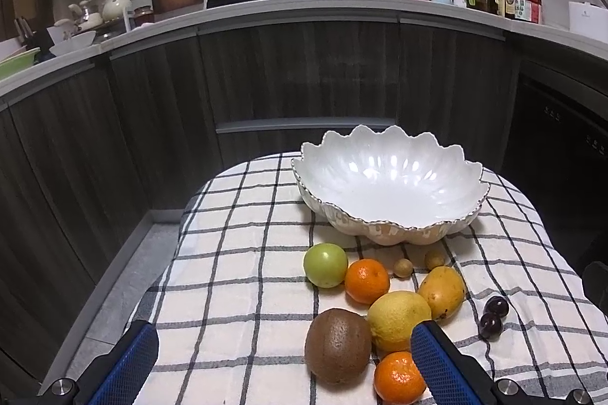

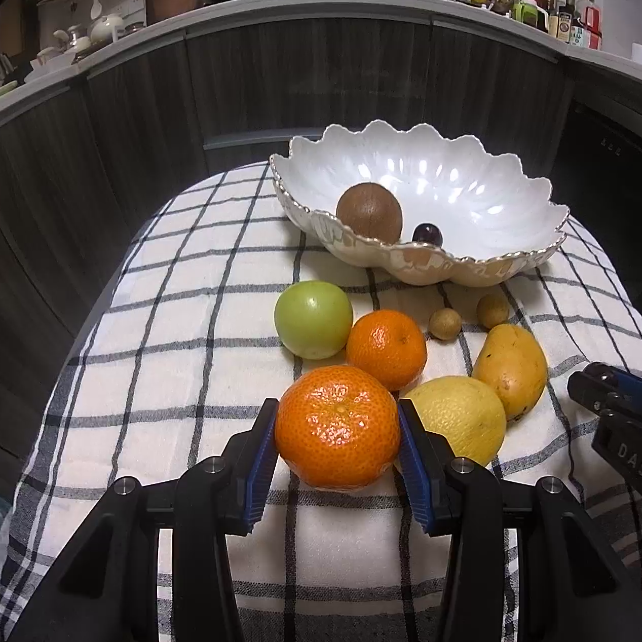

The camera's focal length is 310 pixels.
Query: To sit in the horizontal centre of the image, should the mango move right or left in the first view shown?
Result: left
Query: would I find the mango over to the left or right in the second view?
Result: right
